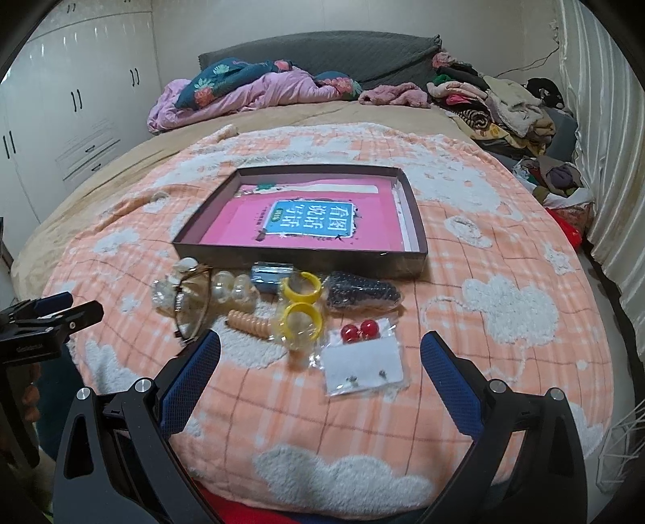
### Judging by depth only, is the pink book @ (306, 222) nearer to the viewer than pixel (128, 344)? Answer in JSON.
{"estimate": false}

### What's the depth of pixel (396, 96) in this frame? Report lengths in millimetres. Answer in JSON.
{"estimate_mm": 1200}

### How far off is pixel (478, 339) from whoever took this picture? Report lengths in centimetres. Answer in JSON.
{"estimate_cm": 20.1}

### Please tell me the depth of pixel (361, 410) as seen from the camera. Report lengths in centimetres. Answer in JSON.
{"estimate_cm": 17.3}

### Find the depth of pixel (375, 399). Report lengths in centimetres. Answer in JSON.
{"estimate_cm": 17.7}

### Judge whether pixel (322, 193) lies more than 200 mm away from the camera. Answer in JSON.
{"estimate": true}

